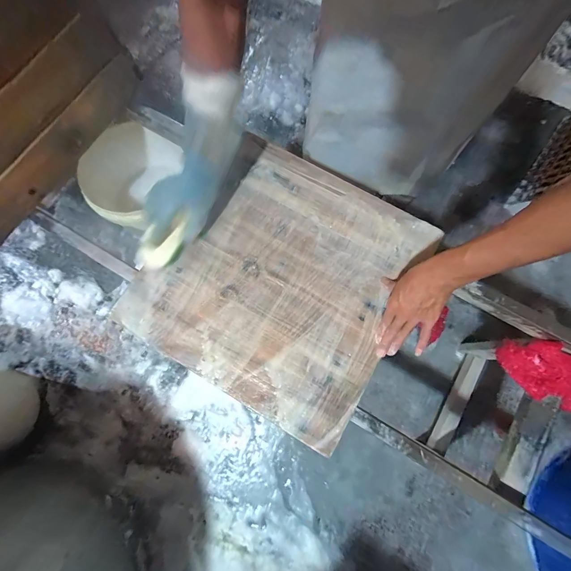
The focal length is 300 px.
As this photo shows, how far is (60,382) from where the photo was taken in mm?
1026

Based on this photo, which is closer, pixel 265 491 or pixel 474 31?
pixel 474 31

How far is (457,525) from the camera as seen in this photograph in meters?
0.96

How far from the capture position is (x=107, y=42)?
0.66 metres

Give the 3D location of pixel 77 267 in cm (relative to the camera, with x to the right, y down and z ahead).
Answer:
(-81.4, -7.1, 116.5)

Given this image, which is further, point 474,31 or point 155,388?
point 155,388

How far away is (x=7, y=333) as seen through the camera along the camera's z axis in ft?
3.59

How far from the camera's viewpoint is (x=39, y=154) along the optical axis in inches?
25.90

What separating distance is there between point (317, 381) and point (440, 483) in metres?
0.75

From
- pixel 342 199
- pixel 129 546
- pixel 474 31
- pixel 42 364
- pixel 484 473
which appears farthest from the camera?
pixel 42 364

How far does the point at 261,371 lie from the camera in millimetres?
580

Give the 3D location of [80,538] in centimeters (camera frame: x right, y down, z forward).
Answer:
(-49.8, 61.4, 72.4)

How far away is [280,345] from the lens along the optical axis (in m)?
0.59

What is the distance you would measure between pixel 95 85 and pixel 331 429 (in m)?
0.90

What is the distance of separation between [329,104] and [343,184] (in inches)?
7.66

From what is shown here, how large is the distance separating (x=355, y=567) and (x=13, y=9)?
155.3 centimetres

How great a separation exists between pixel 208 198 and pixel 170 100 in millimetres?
1220

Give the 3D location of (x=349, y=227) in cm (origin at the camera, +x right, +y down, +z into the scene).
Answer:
(14.0, -12.7, 65.5)

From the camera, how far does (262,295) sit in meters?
0.61

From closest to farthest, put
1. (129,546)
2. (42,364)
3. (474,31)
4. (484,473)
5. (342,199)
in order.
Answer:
(474,31) → (342,199) → (129,546) → (484,473) → (42,364)

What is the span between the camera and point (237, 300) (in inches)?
24.07

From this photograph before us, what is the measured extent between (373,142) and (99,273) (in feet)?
3.50

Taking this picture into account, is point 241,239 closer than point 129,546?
Yes
